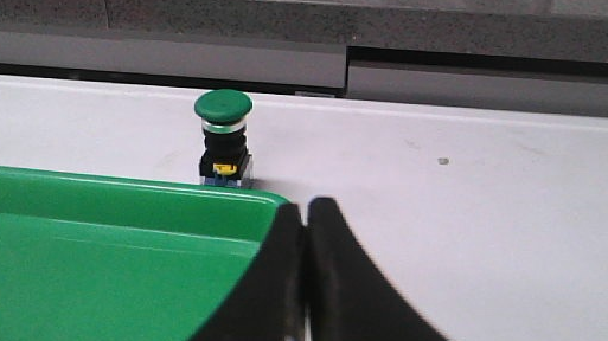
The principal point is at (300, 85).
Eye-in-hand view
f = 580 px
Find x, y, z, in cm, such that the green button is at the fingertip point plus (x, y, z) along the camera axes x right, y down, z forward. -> -5.5, -1.8, 27.0
